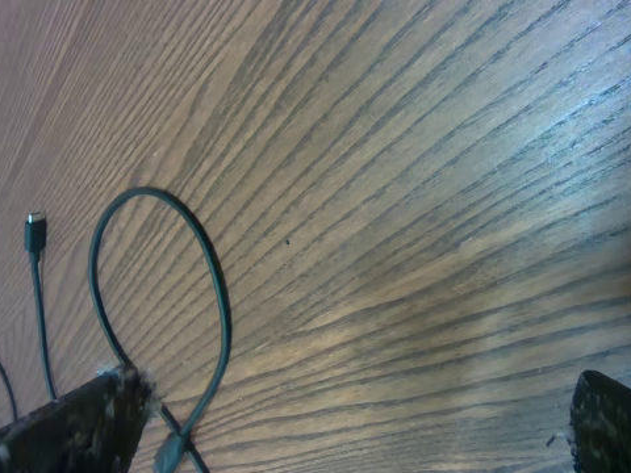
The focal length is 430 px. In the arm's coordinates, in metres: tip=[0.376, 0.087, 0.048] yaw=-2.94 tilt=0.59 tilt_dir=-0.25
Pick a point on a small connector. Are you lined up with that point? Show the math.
Small connector: pixel (36, 224)
Going straight down, the gripper lands at: (456, 312)
Gap right in the picture: about -0.314 m
Gap up in the picture: about 0.003 m
Picture right, in the arm's axes = (cos(yaw), sin(yaw)) = (cos(-2.94), sin(-2.94)) = (-0.980, -0.200)
Picture up, in the arm's axes = (-sin(yaw), cos(yaw)) = (0.200, -0.980)
Move = gap right * picture right + gap up * picture up = -0.314 * (-0.980, -0.200) + 0.003 * (0.200, -0.980) = (0.308, 0.060) m
Target = tip + move = (0.376, 0.087) + (0.308, 0.060) = (0.684, 0.147) m
Distance to move = sqrt(0.308^2 + 0.060^2) = 0.314 m
Lined up (within 0.02 m)? 0.314 >= 0.02, so no
